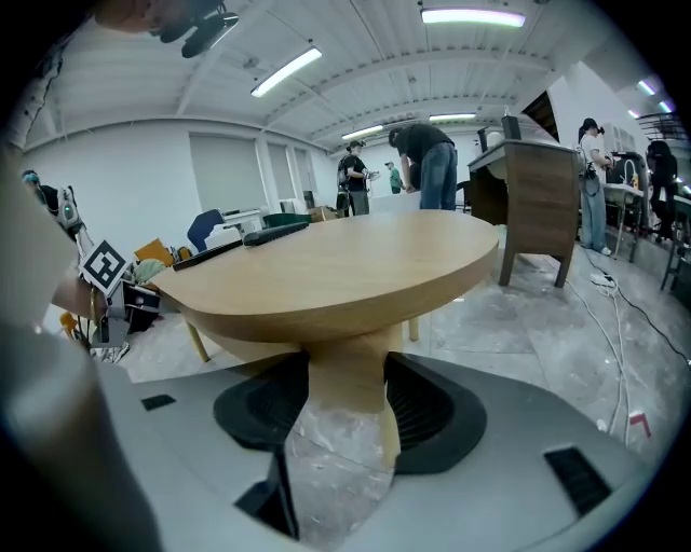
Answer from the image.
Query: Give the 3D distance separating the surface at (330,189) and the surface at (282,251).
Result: 591 centimetres.
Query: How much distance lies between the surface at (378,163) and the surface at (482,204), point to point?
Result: 457 centimetres.
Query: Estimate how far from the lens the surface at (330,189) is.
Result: 528 centimetres.
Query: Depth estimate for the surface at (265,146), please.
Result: 300 centimetres.
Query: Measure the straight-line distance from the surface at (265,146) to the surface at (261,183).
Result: 94 centimetres.
